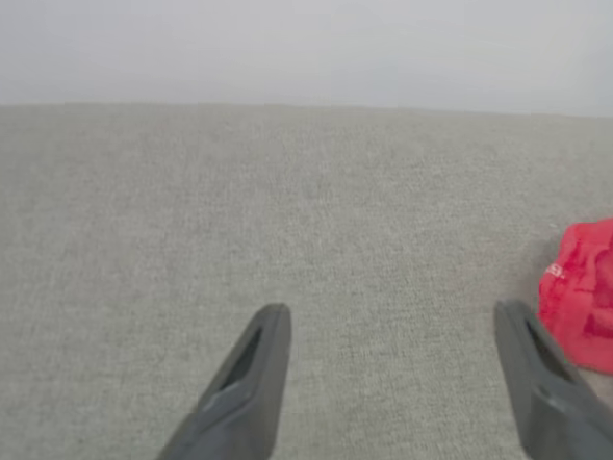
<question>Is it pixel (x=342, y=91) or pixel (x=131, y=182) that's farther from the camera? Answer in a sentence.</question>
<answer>Between pixel (x=131, y=182) and pixel (x=342, y=91), the one that lies farther from the camera is pixel (x=342, y=91).</answer>
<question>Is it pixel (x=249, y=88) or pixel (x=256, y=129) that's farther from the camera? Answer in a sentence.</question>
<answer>Between pixel (x=256, y=129) and pixel (x=249, y=88), the one that lies farther from the camera is pixel (x=249, y=88).</answer>
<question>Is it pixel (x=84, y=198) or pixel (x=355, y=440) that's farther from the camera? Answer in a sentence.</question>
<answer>Between pixel (x=355, y=440) and pixel (x=84, y=198), the one that lies farther from the camera is pixel (x=84, y=198).</answer>
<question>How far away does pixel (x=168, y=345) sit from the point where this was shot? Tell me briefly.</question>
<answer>The depth at pixel (x=168, y=345) is 22.3 centimetres.</answer>
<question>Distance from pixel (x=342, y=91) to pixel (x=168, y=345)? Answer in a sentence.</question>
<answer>A straight line from pixel (x=168, y=345) to pixel (x=342, y=91) would be 39.7 centimetres long.</answer>
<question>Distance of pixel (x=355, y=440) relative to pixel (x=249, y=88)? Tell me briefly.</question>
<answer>The estimated distance from pixel (x=355, y=440) to pixel (x=249, y=88) is 43.0 centimetres.</answer>
